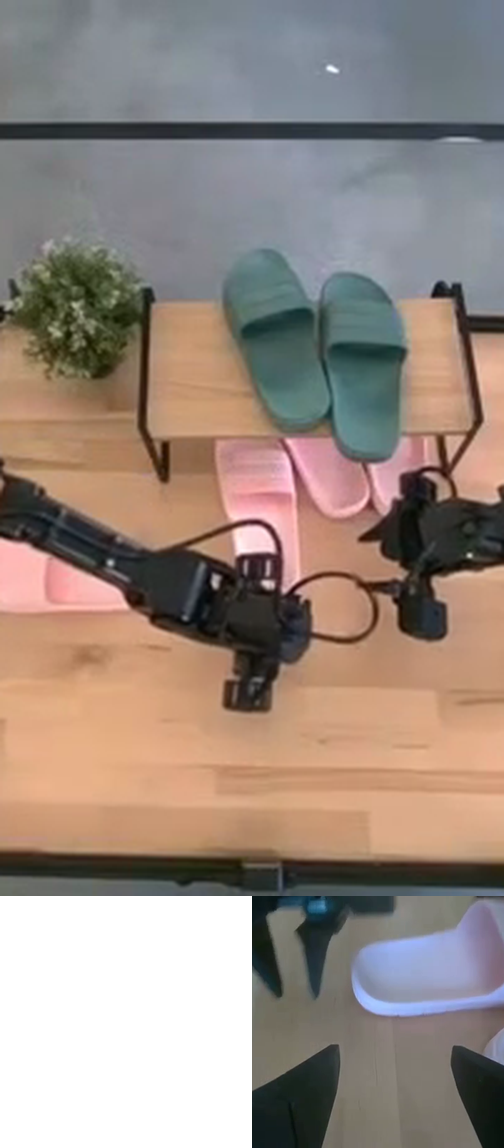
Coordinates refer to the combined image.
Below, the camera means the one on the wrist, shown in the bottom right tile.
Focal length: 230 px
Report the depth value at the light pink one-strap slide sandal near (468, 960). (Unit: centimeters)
Approximately 24.8 cm

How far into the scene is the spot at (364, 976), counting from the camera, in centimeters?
Approximately 24.0 cm

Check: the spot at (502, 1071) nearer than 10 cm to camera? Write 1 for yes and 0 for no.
1

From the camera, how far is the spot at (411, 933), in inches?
Approximately 11.0 in

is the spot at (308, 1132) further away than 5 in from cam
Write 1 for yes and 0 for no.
0

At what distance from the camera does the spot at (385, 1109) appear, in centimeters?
Approximately 19.3 cm

